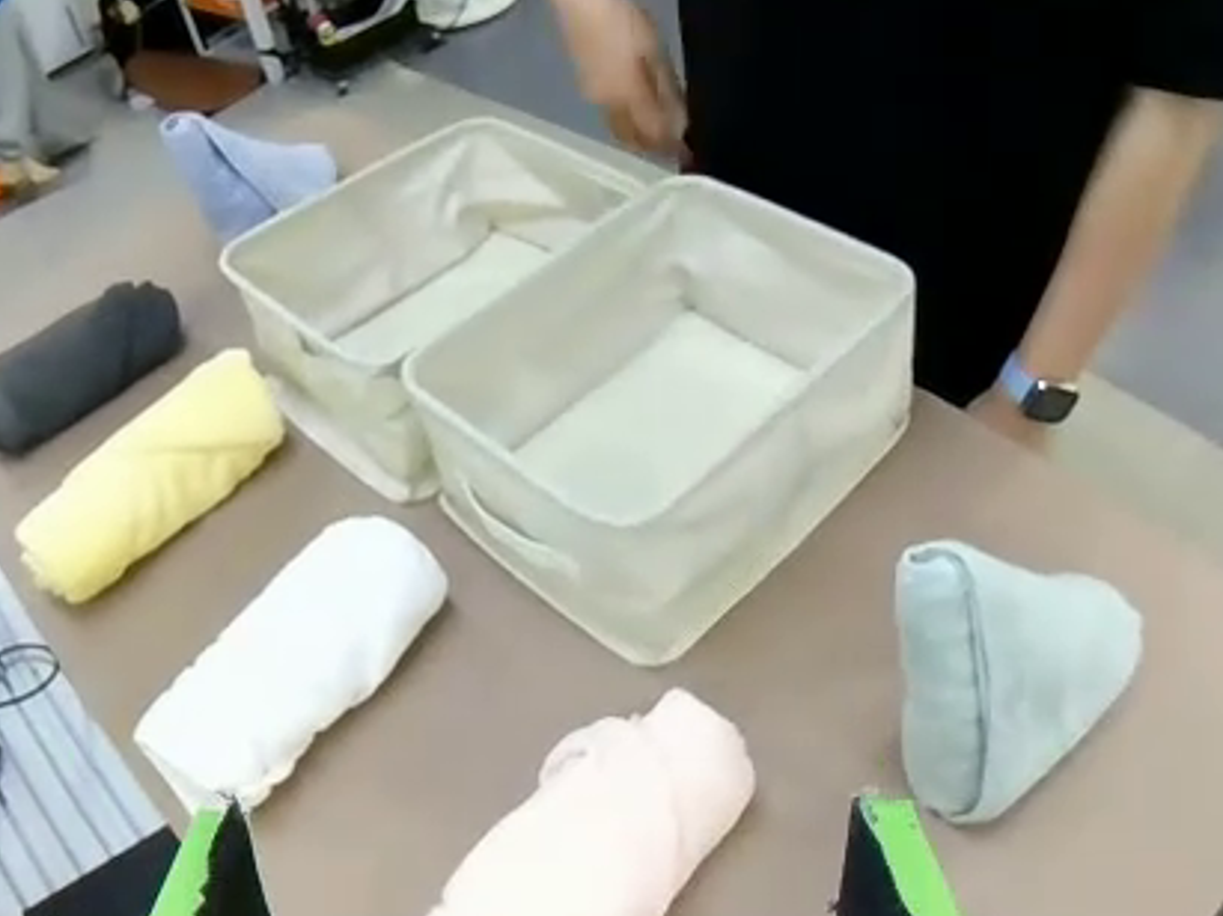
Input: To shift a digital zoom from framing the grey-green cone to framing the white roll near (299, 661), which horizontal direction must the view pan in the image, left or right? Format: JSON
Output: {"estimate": "left"}
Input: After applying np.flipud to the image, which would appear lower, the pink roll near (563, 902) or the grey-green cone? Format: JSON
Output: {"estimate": "the grey-green cone"}
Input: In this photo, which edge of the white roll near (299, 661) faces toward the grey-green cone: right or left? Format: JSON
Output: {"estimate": "right"}
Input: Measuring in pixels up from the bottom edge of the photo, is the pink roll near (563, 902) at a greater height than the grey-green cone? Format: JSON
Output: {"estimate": "no"}
